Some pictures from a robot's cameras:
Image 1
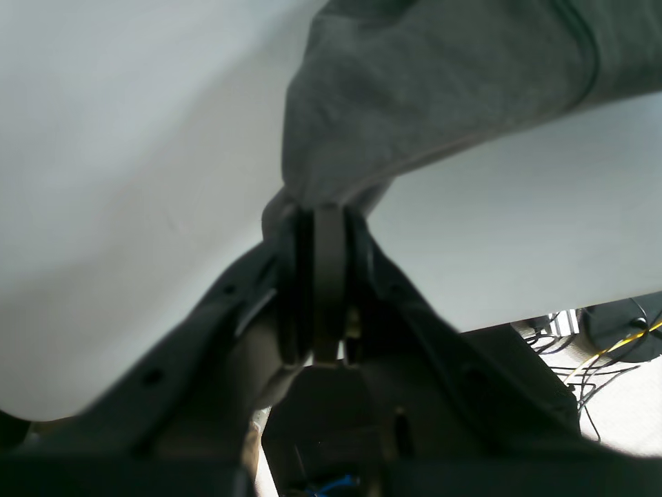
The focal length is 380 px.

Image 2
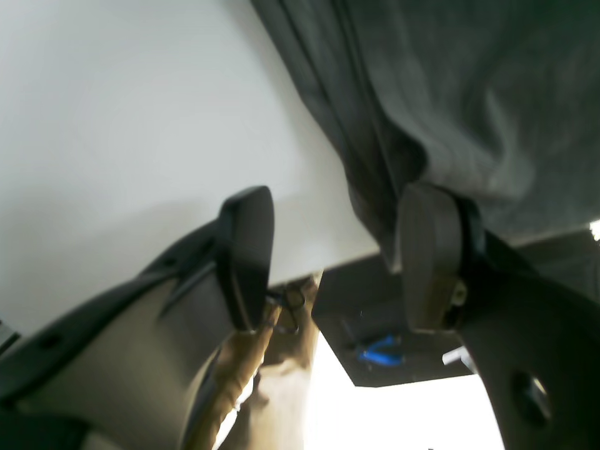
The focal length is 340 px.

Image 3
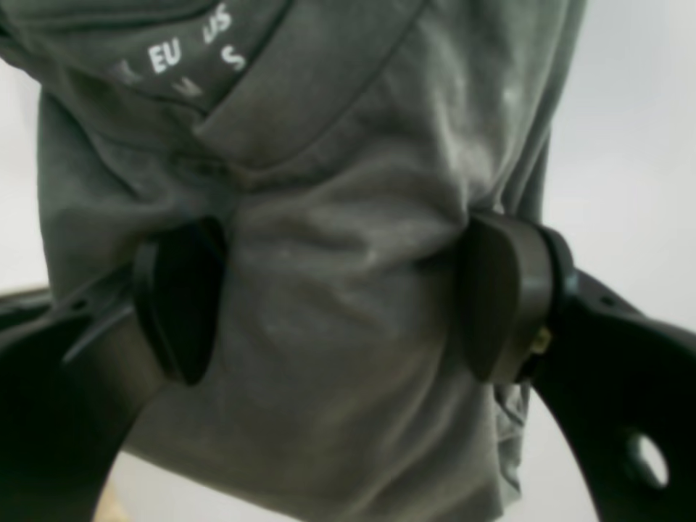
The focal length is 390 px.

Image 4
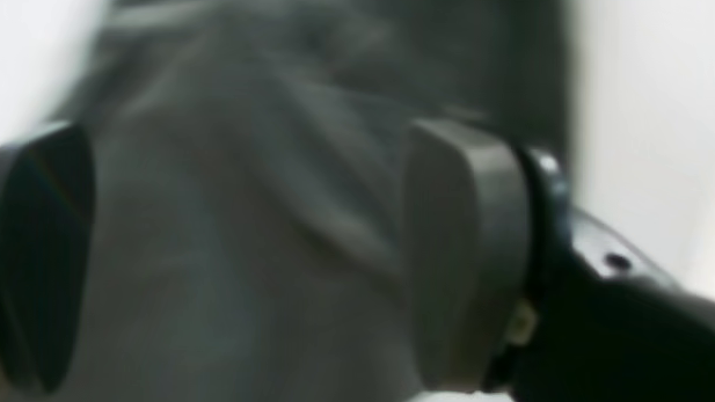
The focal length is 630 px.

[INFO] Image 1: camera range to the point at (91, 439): 5 centimeters
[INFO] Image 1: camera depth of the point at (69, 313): 25 centimeters
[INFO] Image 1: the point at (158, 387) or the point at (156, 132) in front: the point at (158, 387)
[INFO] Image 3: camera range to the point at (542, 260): 7 centimeters
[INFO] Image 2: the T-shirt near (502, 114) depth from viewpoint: 13 centimeters
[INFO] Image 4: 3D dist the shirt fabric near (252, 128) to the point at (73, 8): 7 centimeters
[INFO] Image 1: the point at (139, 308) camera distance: 24 centimeters
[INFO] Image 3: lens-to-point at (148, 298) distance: 7 centimeters
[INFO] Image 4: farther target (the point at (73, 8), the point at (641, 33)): the point at (641, 33)
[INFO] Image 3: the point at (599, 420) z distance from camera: 7 centimeters
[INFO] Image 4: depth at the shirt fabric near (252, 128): 20 centimeters
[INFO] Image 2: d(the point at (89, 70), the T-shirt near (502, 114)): 19 centimeters
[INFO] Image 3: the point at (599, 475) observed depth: 7 centimeters
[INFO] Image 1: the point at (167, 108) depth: 21 centimeters
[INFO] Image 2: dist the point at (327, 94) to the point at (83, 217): 17 centimeters
